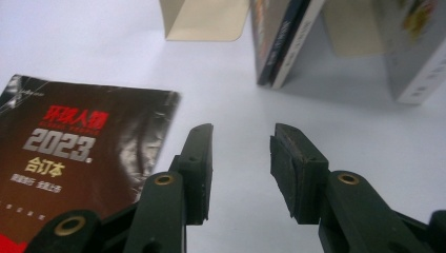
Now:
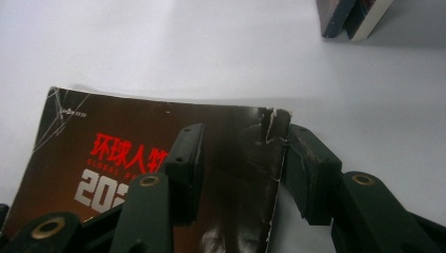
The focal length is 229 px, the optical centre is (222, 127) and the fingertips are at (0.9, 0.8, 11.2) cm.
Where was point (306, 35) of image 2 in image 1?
[247, 82]
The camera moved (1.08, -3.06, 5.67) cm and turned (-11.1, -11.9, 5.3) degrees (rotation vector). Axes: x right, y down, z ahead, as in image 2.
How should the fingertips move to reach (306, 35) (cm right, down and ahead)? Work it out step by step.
Same point in image 1: (247, 82)
Lens distortion: small
With the camera's turn undone = (247, 82) rotated by (11.1, 11.9, -5.3) degrees = (293, 25)
Parallax in x = 293 − 306 = -13 px
Pixels from centre = 293 − 222 = 71 px
Depth = (focal length × move right − pixels from centre × move ahead) ÷ parallax = (229 × 1.08 − 71 × 5.67) ÷ (-13) = (247.32 − 402.57) ÷ (-13) = -155.25 ÷ (-13) = 11.9 cm
Right of the camera = (x − centre x) × depth ÷ focal length = (306 − 222) × 11.9 ÷ 229 = 4.4 cm
Down from the camera = (y − centre y) × depth ÷ focal length = (35 − 127) × 11.9 ÷ 229 = -4.8 cm
From the fingertips = (right, down, depth) − fingertips = (4.4, -4.8, 11.9) − (0.9, 0.8, 11.2) = (3.5, -5.6, 0.7) cm
Would closing now pinch that exact spot? no
